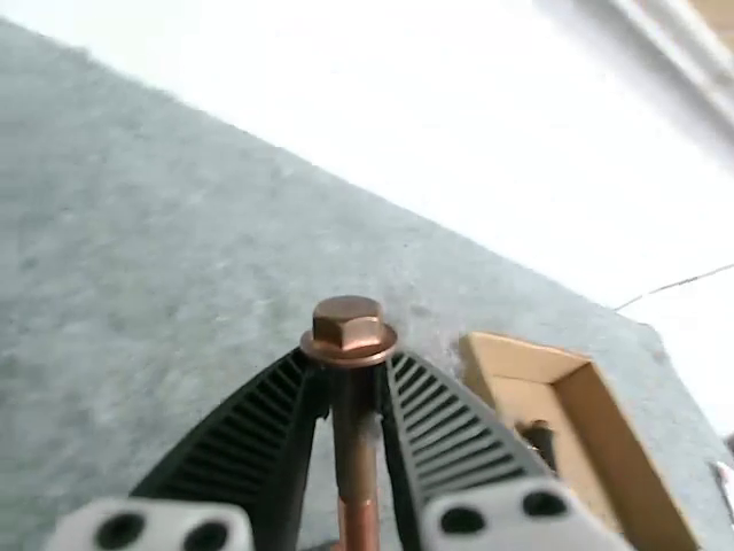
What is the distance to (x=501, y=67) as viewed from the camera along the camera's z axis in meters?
0.414

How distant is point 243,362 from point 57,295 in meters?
0.091

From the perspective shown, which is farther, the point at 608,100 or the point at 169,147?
the point at 608,100

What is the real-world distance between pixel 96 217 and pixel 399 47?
24.8 cm

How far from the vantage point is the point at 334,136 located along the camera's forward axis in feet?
1.431

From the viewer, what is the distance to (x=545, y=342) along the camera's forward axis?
0.510m

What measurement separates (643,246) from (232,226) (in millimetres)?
478

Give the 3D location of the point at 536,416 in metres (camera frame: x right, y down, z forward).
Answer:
(0.131, 0.108, 0.404)

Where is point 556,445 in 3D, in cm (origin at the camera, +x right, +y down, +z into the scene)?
(14.4, 12.8, 39.3)

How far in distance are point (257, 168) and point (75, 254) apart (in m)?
0.177

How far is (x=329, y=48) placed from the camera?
1.258 ft

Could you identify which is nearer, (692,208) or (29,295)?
(29,295)

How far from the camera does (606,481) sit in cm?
39.4

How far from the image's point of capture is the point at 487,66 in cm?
41.2

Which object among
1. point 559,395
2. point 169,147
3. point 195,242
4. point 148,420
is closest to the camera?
point 148,420

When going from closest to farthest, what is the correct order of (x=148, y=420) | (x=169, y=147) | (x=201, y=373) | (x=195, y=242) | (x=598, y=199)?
(x=148, y=420) < (x=201, y=373) < (x=195, y=242) < (x=169, y=147) < (x=598, y=199)

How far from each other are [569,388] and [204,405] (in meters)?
0.315

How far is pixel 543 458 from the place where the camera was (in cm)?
35.2

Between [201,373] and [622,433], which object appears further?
[622,433]

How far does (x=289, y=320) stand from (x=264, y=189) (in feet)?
0.406

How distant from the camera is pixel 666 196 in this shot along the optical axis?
21.37 inches

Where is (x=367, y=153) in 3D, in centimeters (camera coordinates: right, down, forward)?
(0.0, -10.8, 45.3)

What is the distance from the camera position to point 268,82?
0.395 meters
